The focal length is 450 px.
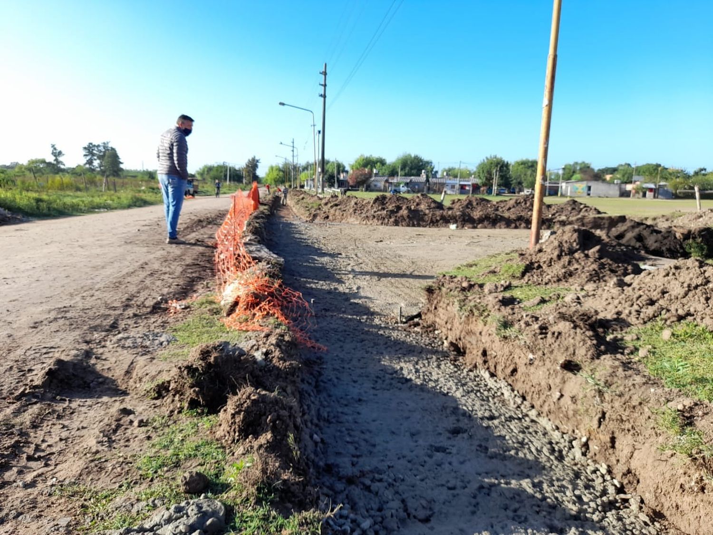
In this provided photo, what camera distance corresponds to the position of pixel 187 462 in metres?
2.28

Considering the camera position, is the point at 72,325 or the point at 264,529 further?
the point at 72,325

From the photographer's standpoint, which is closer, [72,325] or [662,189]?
[72,325]

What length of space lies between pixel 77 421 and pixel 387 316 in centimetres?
408

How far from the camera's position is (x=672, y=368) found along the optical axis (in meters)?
3.32

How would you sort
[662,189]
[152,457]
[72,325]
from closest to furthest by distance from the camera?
[152,457] → [72,325] → [662,189]

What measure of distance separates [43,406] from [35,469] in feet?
2.16

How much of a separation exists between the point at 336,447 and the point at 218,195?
42585 millimetres

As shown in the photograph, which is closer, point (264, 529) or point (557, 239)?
point (264, 529)

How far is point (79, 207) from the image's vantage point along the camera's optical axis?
1919 centimetres

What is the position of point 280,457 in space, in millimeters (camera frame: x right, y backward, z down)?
(-384, -2281, 958)

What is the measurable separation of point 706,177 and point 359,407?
73.8 metres

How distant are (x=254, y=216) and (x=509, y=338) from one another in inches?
442

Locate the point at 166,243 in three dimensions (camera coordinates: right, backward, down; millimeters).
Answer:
(-3698, -8820, -463)

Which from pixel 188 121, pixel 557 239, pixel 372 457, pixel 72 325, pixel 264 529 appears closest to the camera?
pixel 264 529

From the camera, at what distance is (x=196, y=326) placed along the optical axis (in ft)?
14.4

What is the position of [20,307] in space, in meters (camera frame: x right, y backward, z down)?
(-3.23, -4.35, 0.38)

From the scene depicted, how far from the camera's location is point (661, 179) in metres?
74.5

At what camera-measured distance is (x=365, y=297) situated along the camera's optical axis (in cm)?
706

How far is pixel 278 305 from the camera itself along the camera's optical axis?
5230 mm

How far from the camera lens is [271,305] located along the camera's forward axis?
16.3 feet

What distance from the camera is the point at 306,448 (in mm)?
2730

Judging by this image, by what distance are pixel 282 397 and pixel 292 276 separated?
5.35m
